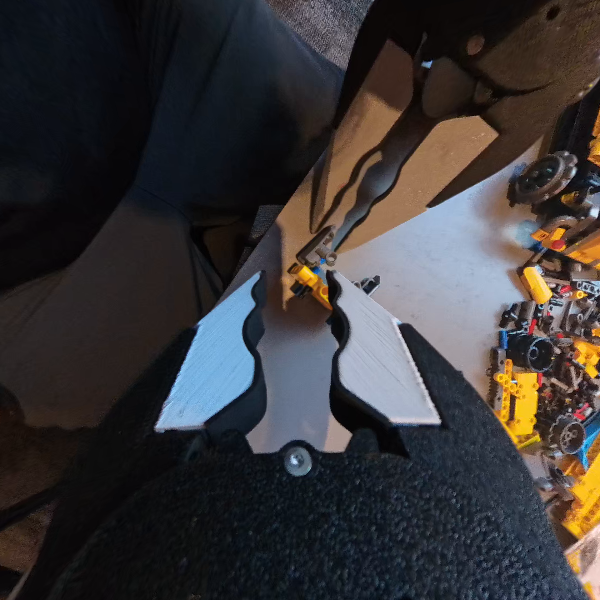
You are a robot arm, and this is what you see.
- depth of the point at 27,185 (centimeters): 15.5
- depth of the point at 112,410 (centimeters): 6.5
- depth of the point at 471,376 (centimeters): 22.3
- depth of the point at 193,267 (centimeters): 27.7
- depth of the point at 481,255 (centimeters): 21.9
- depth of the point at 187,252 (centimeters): 27.0
